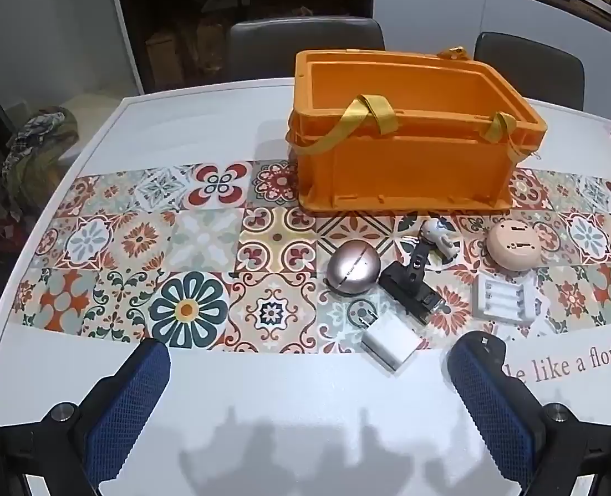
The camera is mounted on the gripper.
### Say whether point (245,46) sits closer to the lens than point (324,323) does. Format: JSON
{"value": false}

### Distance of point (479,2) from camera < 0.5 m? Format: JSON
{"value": false}

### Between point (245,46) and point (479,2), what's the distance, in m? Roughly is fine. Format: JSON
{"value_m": 0.79}

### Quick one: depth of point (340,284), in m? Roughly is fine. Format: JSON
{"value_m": 0.34}

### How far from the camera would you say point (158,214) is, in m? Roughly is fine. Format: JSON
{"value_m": 0.44}

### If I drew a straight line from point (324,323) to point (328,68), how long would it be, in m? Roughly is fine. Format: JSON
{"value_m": 0.34}

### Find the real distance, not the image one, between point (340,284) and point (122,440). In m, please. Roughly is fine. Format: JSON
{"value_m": 0.28}

